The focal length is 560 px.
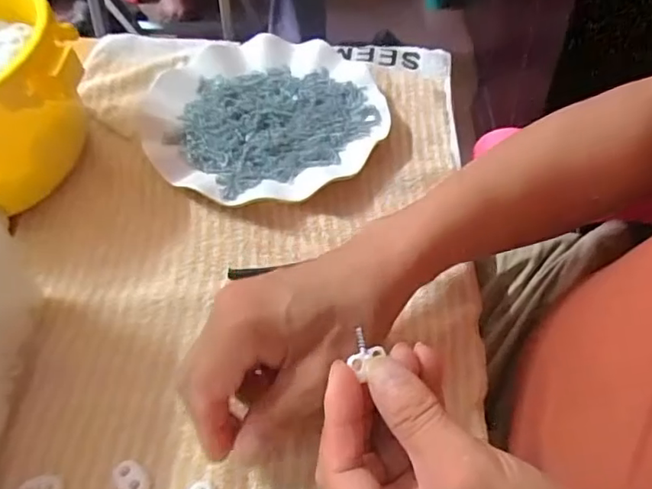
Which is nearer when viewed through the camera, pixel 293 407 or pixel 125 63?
pixel 293 407

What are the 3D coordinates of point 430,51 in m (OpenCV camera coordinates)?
(0.100, -0.178, 0.532)

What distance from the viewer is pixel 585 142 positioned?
33.6 centimetres

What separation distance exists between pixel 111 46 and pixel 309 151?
0.233 metres

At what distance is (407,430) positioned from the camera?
8.24 inches

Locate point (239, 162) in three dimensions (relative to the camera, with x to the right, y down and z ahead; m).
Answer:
(-0.061, -0.059, 0.437)

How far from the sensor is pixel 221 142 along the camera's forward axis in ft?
1.478

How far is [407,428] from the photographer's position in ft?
0.686

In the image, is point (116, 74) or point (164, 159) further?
point (116, 74)

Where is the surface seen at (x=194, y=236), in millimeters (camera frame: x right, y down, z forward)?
(-90, -4, 416)

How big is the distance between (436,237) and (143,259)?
20.4 cm

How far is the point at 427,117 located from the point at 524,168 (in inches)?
6.05

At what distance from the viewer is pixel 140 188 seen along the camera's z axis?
44.9 centimetres

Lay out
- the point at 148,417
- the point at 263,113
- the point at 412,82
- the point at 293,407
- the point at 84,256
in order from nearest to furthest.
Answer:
the point at 293,407 < the point at 148,417 < the point at 84,256 < the point at 263,113 < the point at 412,82

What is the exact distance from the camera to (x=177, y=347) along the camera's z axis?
36.5 cm

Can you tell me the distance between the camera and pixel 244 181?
0.424m

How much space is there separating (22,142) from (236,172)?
5.14 inches

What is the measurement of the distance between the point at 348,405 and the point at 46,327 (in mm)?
243

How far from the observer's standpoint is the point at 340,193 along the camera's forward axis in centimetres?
42.2

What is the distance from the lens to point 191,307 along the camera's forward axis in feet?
1.244

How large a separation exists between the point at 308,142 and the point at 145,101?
134 mm

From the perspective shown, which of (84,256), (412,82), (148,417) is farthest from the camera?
(412,82)

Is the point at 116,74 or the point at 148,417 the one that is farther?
the point at 116,74
